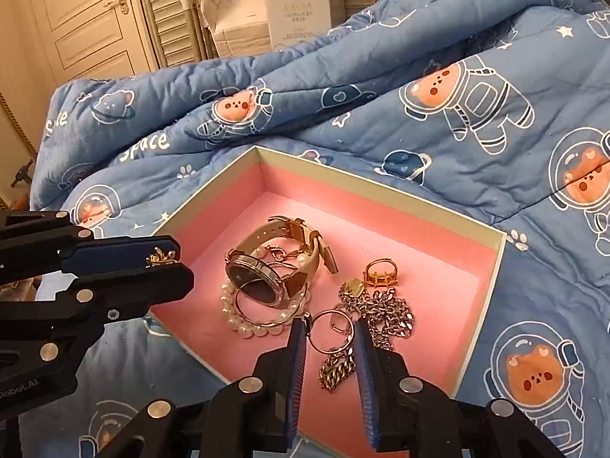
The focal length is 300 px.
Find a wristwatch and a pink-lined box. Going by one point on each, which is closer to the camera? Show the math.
Wristwatch: at (250, 273), depth ≈ 17.6 cm
Pink-lined box: at (447, 256), depth ≈ 20.1 cm
Compare the depths: 17.6 < 20.1
Answer: wristwatch
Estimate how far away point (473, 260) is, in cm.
18.9
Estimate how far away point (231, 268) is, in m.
0.18
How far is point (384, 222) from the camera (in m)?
0.21
